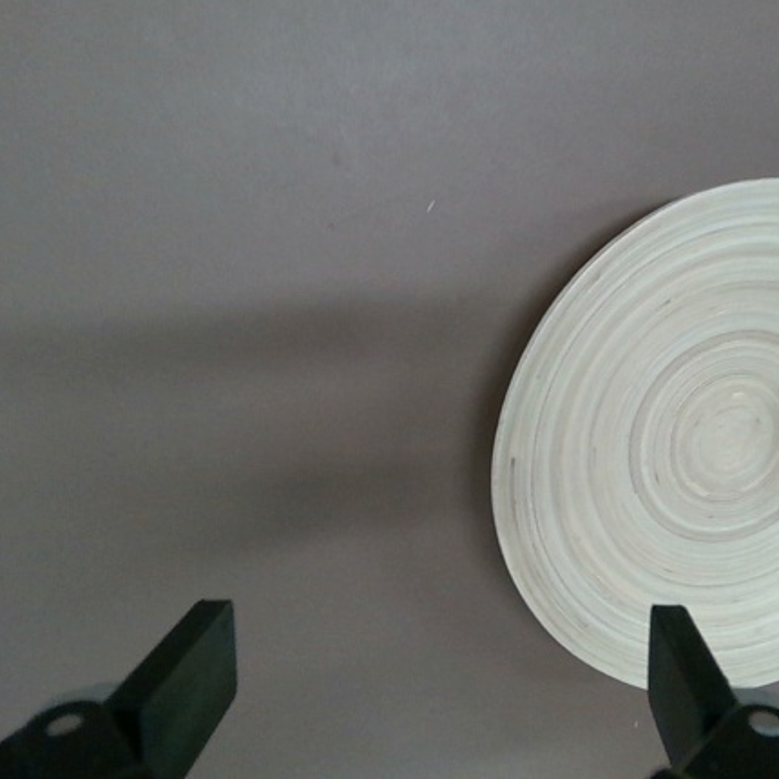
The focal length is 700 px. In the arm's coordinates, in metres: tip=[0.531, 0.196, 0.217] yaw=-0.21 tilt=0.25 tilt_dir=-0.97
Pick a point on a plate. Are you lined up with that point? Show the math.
Plate: at (665, 435)
Going straight down, the gripper lands at: (395, 367)
Error right in the image ≈ 0.150 m
Error up in the image ≈ -0.048 m
Image right, in the arm's axes = (cos(yaw), sin(yaw)) = (cos(-0.21), sin(-0.21)) = (0.978, -0.208)
Image up, in the arm's axes = (-sin(yaw), cos(yaw)) = (0.208, 0.978)
Move = error right × image right + error up × image up = 0.150 × (0.978, -0.208) + (-0.048) × (0.208, 0.978) = (0.137, -0.078) m
Goal = tip + move = (0.531, 0.196) + (0.137, -0.078) = (0.668, 0.118) m
Distance to move = √(0.137² + (-0.078)²) = 0.158 m
Lined up (within 0.02 m)? 0.158 ≥ 0.02, so no
